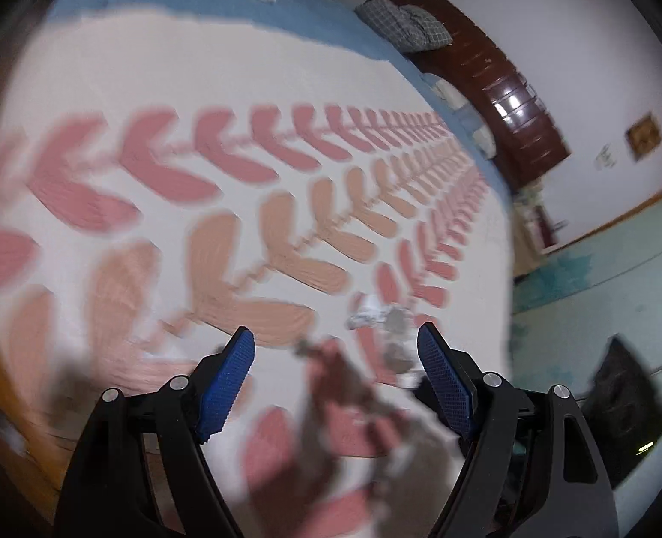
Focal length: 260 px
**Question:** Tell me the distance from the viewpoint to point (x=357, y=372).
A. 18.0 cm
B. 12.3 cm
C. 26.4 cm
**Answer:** A

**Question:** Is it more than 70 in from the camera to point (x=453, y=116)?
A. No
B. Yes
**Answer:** A

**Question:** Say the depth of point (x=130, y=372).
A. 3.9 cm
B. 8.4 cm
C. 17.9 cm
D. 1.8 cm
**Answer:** B

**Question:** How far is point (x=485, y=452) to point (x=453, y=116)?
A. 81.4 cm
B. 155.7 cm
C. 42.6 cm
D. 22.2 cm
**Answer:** B

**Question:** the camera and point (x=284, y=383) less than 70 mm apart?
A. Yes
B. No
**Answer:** B

